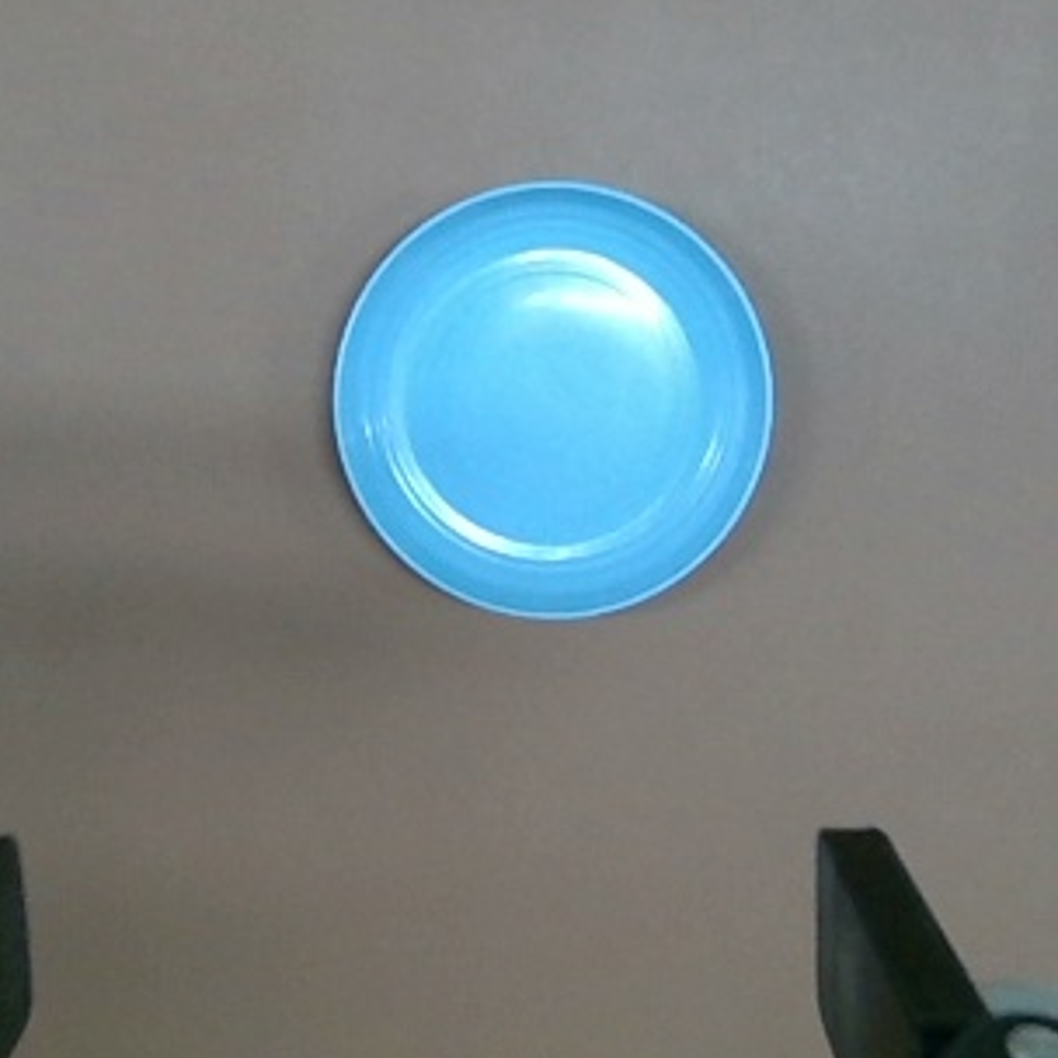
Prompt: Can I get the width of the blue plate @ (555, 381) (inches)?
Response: Roughly 7.7 inches

